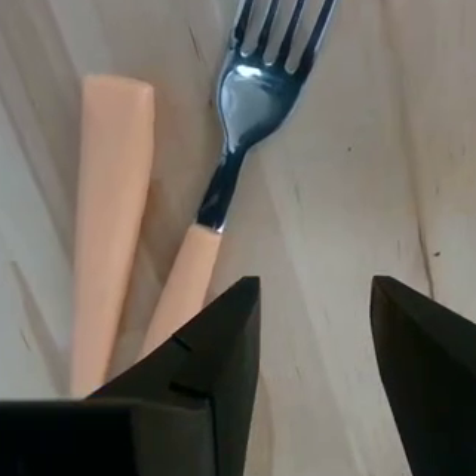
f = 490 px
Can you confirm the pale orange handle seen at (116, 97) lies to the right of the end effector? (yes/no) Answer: no
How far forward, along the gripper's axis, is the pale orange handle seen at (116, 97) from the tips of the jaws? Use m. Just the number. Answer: 0.038
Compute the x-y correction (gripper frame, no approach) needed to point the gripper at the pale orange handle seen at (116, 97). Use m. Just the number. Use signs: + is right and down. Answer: [-0.055, -0.041]
